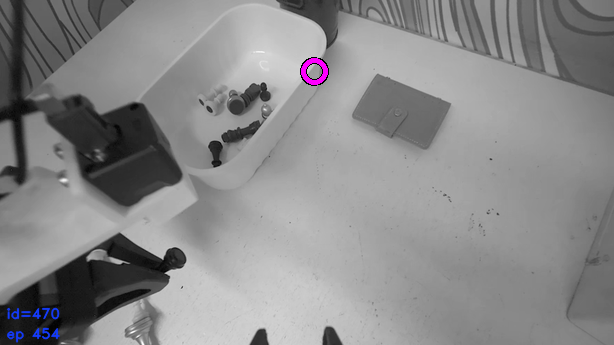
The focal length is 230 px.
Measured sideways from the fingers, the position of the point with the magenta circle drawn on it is 20 millimeters to the right.
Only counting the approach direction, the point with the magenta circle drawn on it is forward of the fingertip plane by 275 millimeters.
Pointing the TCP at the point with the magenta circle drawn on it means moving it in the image up.
